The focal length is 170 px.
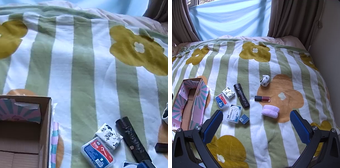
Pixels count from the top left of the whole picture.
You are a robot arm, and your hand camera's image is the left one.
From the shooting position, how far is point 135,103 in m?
0.538

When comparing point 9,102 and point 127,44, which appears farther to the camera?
point 127,44

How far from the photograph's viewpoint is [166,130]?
0.500m

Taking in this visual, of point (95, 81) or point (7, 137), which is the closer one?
point (7, 137)

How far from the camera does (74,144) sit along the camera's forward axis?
1.415ft

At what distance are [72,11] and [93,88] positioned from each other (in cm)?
45.0

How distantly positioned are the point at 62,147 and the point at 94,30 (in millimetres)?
530

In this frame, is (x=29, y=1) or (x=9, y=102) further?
(x=29, y=1)

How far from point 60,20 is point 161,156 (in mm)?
667

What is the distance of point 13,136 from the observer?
1.326 feet

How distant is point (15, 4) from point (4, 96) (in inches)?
28.05

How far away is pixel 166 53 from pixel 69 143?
60.7 cm

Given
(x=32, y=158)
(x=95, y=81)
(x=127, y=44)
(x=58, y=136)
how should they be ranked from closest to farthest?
(x=32, y=158) → (x=58, y=136) → (x=95, y=81) → (x=127, y=44)

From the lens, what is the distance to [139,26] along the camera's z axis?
0.858m

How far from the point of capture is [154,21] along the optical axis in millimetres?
933

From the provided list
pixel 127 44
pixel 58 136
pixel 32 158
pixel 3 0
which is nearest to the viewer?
pixel 32 158

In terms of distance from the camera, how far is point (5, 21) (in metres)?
0.719

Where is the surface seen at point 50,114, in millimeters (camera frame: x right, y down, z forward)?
(-70, 63, 354)

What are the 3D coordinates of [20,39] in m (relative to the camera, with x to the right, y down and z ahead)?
(-0.246, -0.184, 0.644)

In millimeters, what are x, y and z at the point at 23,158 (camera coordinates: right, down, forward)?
(-146, 178, 370)

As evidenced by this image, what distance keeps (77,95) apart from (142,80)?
0.773ft

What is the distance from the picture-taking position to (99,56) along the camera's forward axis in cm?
62.6

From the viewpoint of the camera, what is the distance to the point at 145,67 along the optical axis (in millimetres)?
642
